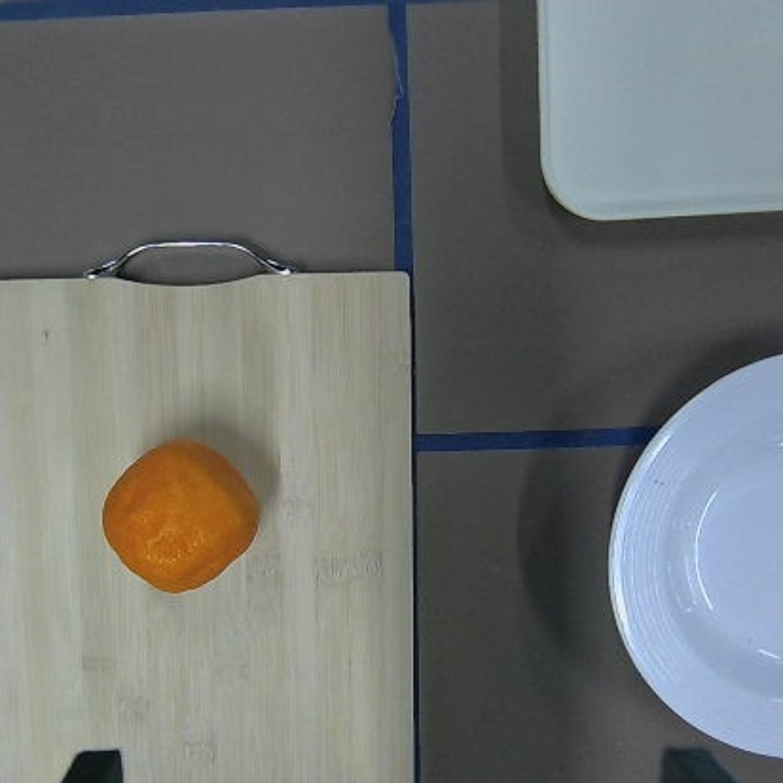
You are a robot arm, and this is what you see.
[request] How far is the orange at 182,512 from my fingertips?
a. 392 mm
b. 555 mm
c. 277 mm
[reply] c
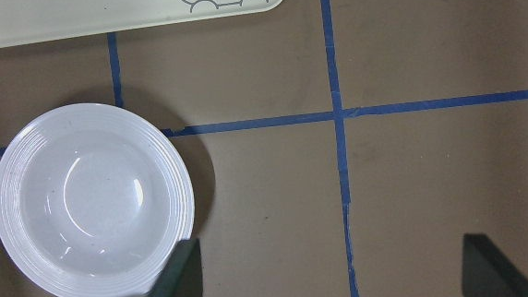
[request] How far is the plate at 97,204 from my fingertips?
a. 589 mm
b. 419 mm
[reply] b
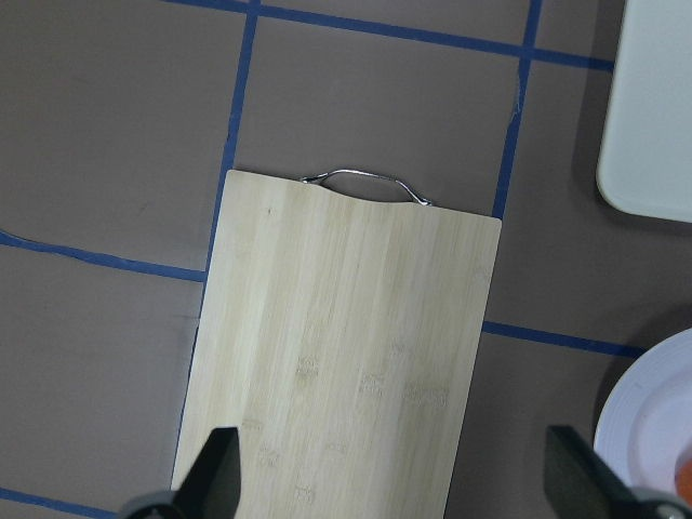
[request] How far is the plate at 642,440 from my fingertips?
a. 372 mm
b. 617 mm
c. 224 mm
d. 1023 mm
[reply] a
